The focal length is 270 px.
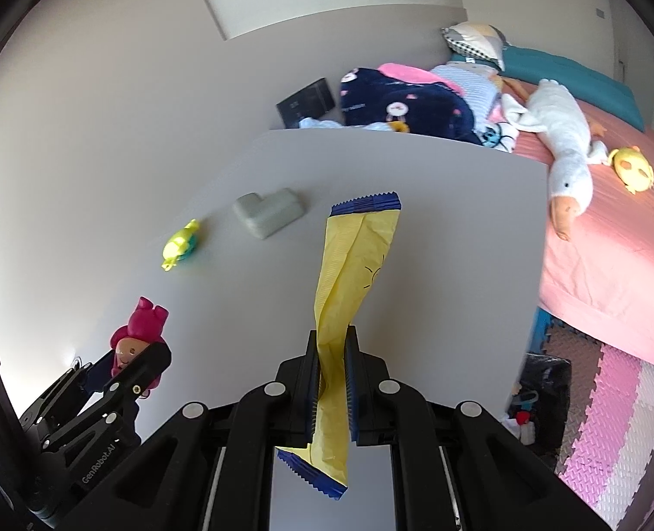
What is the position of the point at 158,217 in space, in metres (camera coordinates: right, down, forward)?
(-0.283, -0.082, 0.375)

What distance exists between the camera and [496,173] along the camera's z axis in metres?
0.24

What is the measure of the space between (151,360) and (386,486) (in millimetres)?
159

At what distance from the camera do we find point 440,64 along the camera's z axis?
105.8cm

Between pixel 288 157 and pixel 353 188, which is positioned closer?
pixel 353 188

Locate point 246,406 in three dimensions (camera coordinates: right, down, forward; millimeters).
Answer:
(-24, 41, 67)

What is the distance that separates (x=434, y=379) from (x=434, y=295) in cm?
6.3

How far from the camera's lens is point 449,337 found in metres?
0.16

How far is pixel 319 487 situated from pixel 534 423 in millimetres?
853

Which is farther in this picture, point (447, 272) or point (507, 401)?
point (447, 272)

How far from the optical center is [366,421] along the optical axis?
64mm

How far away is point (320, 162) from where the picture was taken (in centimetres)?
33.9

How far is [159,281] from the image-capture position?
0.981 ft

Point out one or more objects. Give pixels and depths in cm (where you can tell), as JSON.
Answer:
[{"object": "pink bed", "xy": [613, 247]}, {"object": "long yellow wrapper", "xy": [353, 255], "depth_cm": 11.7}, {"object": "black bin", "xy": [543, 394], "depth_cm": 52.7}]

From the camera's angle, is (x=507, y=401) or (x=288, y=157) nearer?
(x=507, y=401)

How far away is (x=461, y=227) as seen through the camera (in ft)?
0.69

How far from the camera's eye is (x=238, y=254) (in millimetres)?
276

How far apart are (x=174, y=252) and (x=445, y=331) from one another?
292mm
